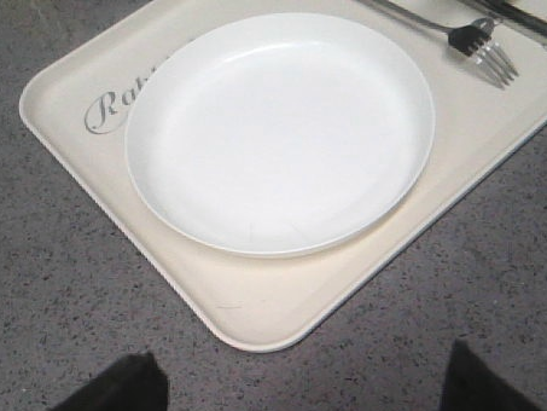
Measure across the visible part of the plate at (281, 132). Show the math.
Physical size ≈ 18.3 cm
Edge pixels: (126, 135), (432, 135)
Size in the image = 432 - 126 = 306 px
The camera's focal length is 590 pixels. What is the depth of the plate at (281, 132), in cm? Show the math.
Distance = focal length · physical size / size in the image = 590 · 18.3 / 306 = 35.3 cm
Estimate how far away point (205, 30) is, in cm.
42.4
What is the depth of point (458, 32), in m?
0.382
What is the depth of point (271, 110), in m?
0.380
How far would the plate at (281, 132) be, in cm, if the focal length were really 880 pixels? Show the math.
Distance = focal length · physical size / size in the image = 880 · 18.3 / 306 = 52.6 cm
